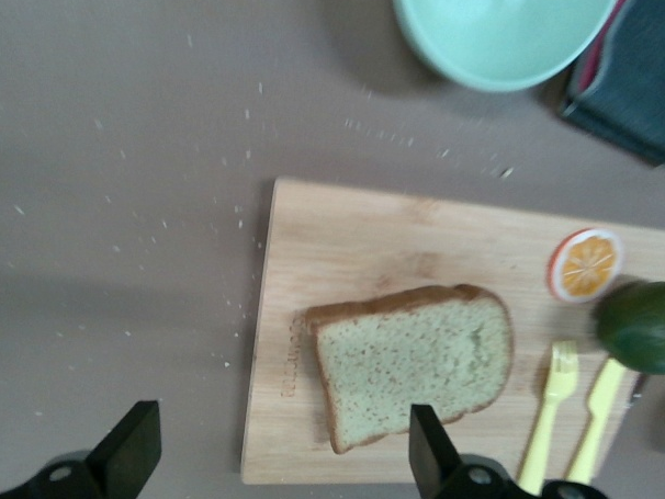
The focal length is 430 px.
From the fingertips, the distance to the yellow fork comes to 276 mm.
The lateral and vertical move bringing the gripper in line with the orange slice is 206 mm to the right and 41 mm up.
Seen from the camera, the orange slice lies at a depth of 305 mm.
